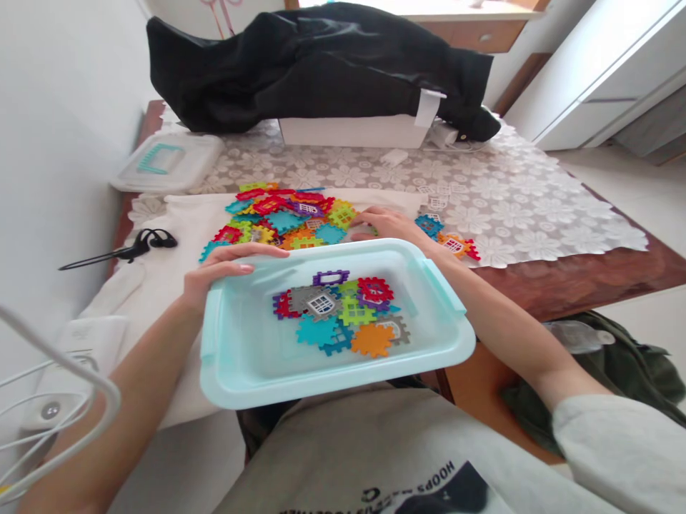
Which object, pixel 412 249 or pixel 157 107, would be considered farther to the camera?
pixel 157 107

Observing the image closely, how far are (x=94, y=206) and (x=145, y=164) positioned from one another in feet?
0.499

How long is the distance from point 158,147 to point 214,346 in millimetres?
609

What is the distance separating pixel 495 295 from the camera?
0.307m

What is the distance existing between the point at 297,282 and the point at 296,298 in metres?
0.033

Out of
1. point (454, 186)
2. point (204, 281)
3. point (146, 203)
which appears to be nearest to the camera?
point (204, 281)

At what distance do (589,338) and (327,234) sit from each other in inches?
23.15

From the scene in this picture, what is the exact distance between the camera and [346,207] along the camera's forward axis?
0.431 meters

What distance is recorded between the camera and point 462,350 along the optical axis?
20.1 cm

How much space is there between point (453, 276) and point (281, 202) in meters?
0.313

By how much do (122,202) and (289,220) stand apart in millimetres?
366

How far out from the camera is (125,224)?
417 mm

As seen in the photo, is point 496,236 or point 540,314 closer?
point 540,314

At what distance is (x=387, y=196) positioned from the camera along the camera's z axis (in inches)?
18.32

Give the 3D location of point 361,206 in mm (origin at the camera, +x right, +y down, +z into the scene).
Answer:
(36, -133, 442)

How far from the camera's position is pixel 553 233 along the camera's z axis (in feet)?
1.507

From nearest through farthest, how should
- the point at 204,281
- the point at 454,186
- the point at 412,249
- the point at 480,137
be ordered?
the point at 204,281 < the point at 412,249 < the point at 454,186 < the point at 480,137

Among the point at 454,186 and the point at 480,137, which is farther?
the point at 480,137

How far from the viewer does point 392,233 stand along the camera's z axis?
13.34 inches

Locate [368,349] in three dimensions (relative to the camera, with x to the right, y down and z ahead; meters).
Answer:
(0.031, 0.152, 0.283)

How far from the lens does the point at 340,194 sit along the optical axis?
0.447 meters

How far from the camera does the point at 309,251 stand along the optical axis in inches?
10.44

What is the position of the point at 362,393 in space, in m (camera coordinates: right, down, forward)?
(0.038, 0.356, 0.456)
